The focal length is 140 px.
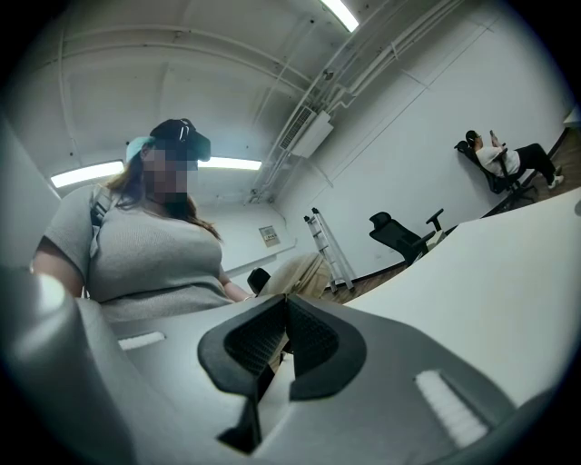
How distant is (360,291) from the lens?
206.6cm

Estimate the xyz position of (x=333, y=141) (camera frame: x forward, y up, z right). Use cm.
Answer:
(239.1, 172.1, 92.7)

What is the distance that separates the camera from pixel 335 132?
231.2cm

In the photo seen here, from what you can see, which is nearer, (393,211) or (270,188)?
(393,211)

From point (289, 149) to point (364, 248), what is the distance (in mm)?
2332

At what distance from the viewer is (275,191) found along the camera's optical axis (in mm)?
3759

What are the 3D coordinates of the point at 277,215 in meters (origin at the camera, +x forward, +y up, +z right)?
(3.864, 0.345, -0.272)

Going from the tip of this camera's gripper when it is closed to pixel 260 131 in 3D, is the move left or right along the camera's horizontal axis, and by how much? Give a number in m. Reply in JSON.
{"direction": "left", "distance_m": 0.485}

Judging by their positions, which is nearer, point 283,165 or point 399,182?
point 399,182

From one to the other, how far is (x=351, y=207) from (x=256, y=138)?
2.268m

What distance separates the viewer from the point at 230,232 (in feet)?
9.643

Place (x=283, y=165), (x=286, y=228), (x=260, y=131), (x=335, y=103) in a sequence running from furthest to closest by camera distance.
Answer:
(x=286, y=228), (x=283, y=165), (x=260, y=131), (x=335, y=103)

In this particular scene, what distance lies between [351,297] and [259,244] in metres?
2.212

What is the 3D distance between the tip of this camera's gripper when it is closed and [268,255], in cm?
313.6

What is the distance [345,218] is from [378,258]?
973mm

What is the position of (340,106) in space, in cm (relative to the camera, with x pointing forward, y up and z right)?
(207.0, 237.4, 105.7)

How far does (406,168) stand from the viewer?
161.3 cm

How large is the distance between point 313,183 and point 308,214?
751 millimetres

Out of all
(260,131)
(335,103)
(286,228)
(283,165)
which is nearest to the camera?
(335,103)

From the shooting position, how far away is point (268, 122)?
216.8 cm

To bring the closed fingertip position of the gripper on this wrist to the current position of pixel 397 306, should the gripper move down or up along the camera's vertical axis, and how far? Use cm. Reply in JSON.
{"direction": "down", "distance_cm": 14.7}

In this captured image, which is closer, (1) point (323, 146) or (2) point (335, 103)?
(2) point (335, 103)

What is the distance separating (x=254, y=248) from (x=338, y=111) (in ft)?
11.174

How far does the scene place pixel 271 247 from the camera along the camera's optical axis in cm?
330.4

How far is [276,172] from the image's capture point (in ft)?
9.974

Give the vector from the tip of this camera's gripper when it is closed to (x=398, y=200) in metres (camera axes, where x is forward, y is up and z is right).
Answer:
(1.704, 0.491, 1.768)

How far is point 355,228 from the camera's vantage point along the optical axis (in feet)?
8.051
